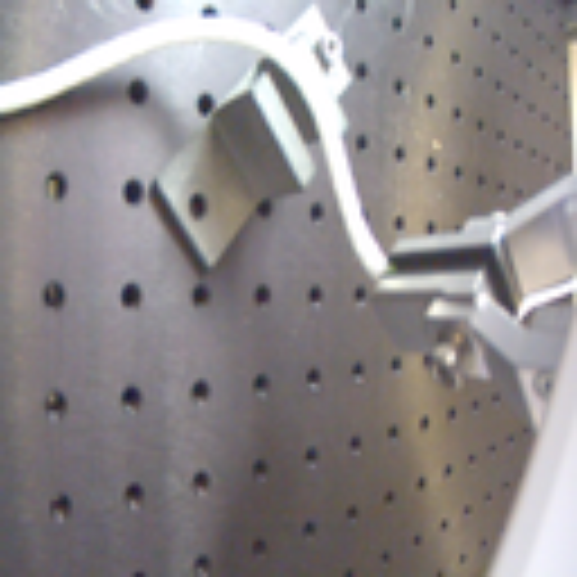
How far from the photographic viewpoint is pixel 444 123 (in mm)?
239

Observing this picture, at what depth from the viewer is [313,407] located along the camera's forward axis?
19.2 cm

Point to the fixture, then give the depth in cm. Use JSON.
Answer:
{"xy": [227, 169], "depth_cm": 16.1}

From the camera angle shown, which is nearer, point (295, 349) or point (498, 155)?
point (295, 349)

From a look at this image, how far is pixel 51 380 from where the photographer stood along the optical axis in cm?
13.1

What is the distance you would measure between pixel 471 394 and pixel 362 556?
0.327 feet

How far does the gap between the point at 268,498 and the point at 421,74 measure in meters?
0.17

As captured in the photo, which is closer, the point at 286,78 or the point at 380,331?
the point at 286,78

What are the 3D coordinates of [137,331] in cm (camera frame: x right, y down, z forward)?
(-5.0, 1.0, 14.7)

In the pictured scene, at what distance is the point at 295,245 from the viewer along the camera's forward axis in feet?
0.60

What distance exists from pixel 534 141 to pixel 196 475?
0.28m

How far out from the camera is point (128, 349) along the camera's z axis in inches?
5.74

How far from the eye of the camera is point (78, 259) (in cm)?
13.5

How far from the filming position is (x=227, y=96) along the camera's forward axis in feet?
0.54

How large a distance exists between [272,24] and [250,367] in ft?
0.33

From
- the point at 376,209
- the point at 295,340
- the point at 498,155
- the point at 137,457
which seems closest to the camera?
the point at 137,457

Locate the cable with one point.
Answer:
[87, 65]

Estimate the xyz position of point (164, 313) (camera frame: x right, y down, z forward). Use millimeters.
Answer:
(-42, 5, 153)

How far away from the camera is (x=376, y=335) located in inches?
8.36
